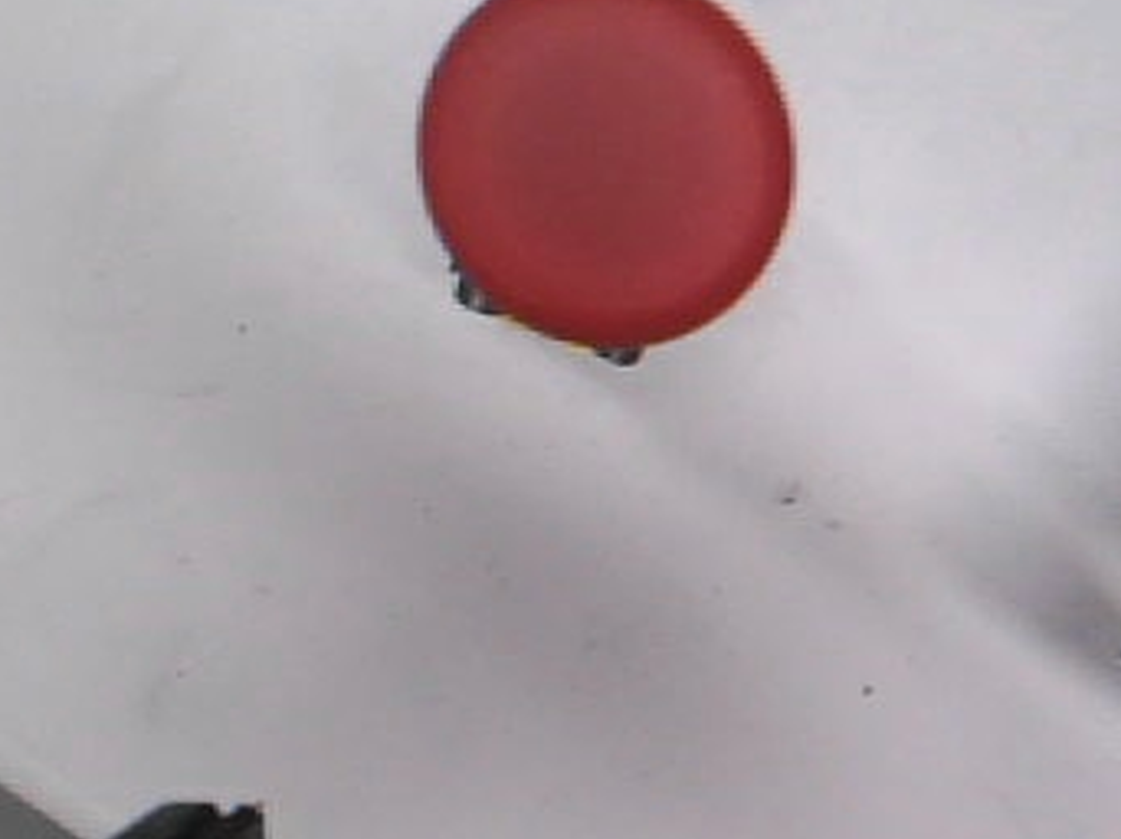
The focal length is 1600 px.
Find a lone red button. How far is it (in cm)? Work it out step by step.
Pixel: (608, 152)
Edges: (428, 89), (788, 224)
Span in the image = sqrt((788 - 428)^2 + (224 - 89)^2) = 384 px
Physical span: about 3.8 cm
Distance from the camera = focal length * physical span / span in the image = 1600 * 3.8 / 384 = 15.8 cm
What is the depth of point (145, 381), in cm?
23.1
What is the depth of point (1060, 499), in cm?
25.0
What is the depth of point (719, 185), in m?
0.162
